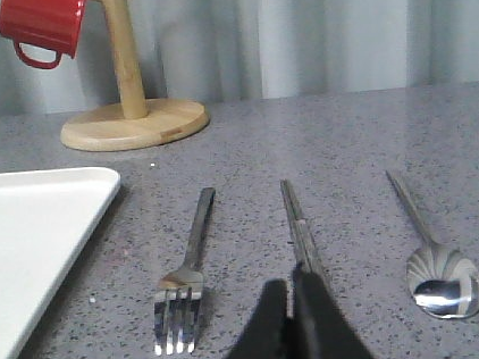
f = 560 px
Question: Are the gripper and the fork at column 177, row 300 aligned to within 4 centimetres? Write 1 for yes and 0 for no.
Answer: 0

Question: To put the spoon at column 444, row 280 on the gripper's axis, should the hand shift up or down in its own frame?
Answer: Move the gripper down.

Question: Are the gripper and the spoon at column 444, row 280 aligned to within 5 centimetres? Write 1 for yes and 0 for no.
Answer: 0

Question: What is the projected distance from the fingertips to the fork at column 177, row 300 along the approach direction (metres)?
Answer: Approximately 0.143 metres.

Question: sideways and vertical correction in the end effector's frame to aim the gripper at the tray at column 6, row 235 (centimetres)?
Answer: Move 19.1 centimetres left and 10.6 centimetres down.

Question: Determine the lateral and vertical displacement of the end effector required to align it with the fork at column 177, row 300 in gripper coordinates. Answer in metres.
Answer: Move 0.058 metres left and 0.093 metres down.

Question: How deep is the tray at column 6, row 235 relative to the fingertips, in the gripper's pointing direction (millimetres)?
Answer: 239 millimetres in the pointing direction.

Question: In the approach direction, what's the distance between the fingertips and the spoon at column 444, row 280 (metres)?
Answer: The spoon at column 444, row 280 is 0.157 metres ahead.

